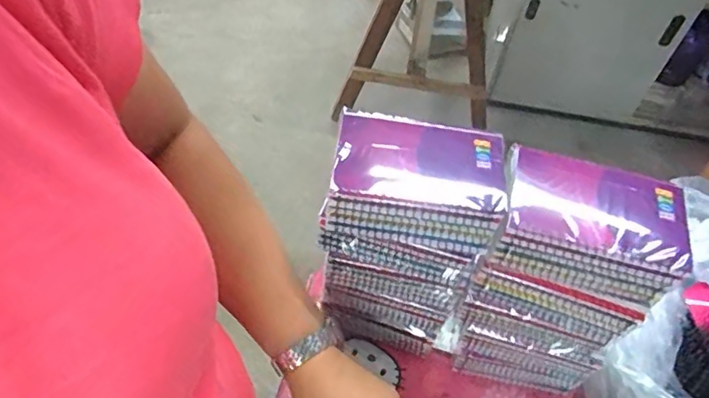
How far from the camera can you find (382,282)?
1.740ft

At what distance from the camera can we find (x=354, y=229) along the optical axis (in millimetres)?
443

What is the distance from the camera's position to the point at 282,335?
43.3 cm

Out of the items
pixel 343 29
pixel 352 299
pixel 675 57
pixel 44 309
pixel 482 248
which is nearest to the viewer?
pixel 44 309

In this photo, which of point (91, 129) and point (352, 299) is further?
point (352, 299)

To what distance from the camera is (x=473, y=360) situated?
1.958 ft

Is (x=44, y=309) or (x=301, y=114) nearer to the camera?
(x=44, y=309)

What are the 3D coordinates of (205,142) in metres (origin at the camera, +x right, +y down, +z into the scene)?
(-0.118, -0.045, 0.437)

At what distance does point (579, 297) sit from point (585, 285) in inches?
0.61

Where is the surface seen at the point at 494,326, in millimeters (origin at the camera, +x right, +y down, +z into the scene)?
(134, 122, 526)

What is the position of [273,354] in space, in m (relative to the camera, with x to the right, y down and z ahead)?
(-0.064, 0.122, 0.434)

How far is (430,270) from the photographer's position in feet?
1.592

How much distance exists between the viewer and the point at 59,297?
206mm

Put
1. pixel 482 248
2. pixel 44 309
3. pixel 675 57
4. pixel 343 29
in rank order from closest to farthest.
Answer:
pixel 44 309 → pixel 482 248 → pixel 675 57 → pixel 343 29

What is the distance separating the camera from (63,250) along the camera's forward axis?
0.213 meters

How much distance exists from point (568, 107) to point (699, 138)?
0.453 m

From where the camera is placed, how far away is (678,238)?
0.426m

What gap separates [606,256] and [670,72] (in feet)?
5.338

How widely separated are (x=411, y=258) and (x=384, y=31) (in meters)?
1.153

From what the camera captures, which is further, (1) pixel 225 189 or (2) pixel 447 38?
(2) pixel 447 38

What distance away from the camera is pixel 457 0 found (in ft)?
6.859

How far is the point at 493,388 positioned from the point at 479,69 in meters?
1.176

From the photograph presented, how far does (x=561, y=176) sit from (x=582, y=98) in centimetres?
170.1
